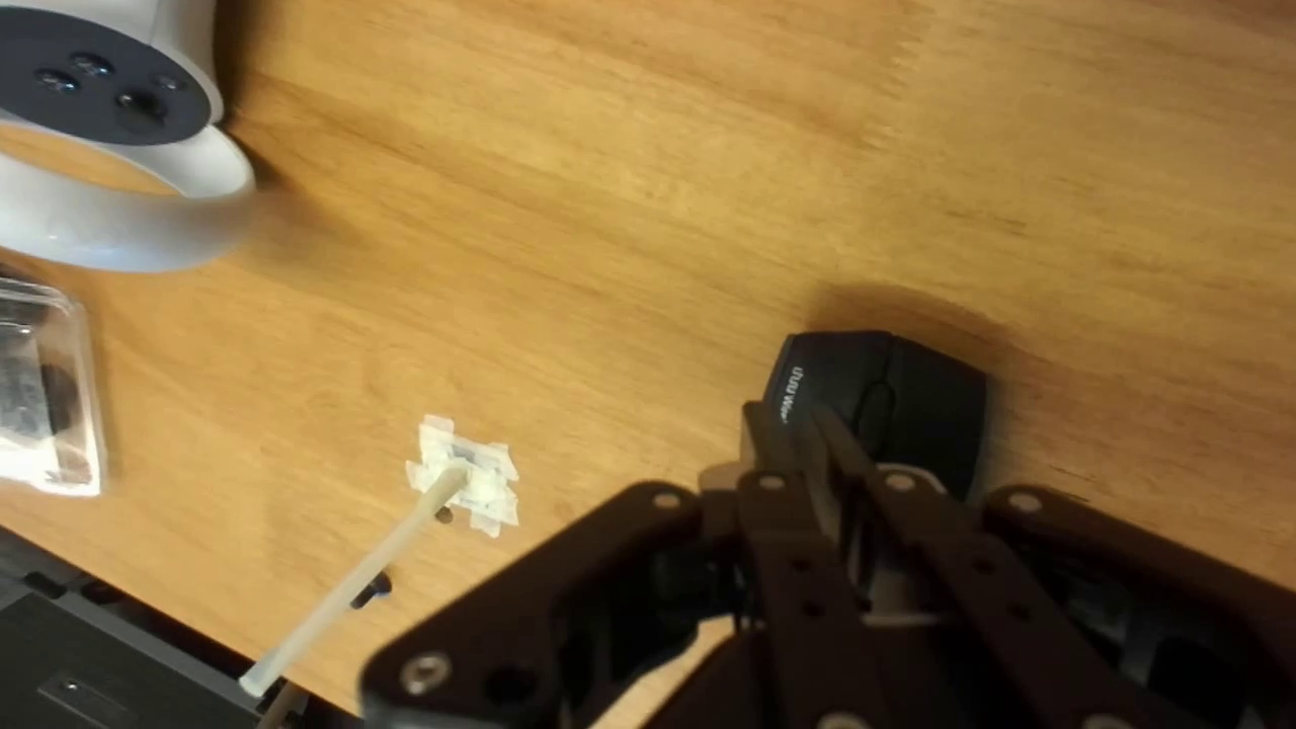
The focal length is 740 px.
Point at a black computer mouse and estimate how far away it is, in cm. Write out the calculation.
Pixel: (902, 391)
Edges: (781, 353), (981, 439)
Span in pixels = sqrt((981 - 781)^2 + (439 - 353)^2) = 218 px
Real span ≈ 5.5 cm
Depth = focal length * real span / span in pixels = 740 * 5.5 / 218 = 18.7 cm
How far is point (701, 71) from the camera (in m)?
0.20
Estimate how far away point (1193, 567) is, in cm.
10.3
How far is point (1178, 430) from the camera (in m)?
0.19
